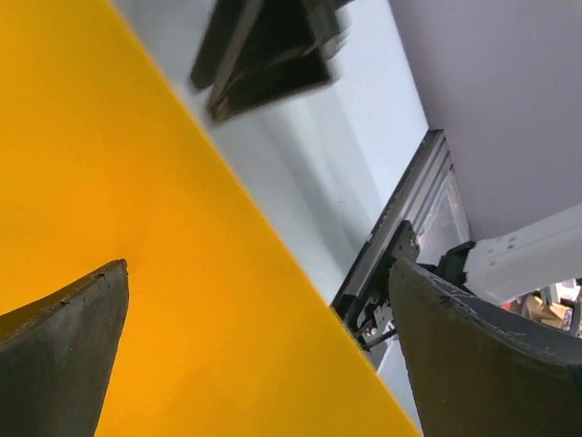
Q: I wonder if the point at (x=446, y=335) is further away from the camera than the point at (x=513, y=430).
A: Yes
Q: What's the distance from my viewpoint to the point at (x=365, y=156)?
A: The point at (x=365, y=156) sits about 61.0 cm away.
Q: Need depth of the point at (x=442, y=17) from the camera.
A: The depth is 65.9 cm.
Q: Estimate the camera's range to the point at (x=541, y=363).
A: About 7.1 cm.
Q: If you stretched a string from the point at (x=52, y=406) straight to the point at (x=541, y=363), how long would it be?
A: Best guess: 9.4 cm.
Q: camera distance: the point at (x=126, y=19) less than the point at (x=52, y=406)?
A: No
